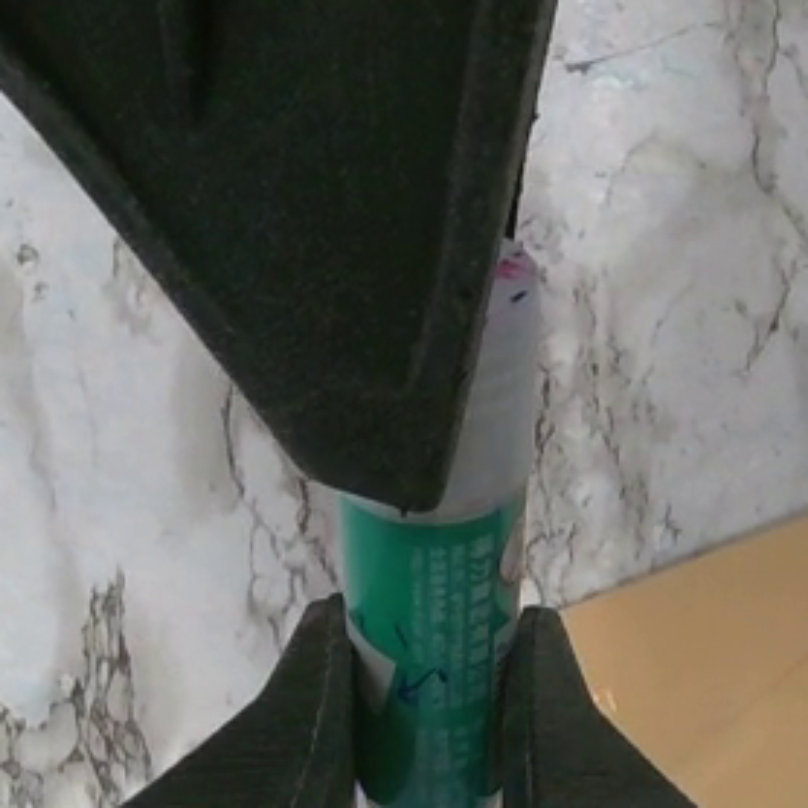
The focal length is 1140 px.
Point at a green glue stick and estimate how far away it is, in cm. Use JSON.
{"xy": [434, 576], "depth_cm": 11.5}
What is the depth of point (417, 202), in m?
0.08
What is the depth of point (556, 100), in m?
0.32
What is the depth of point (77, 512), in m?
0.35
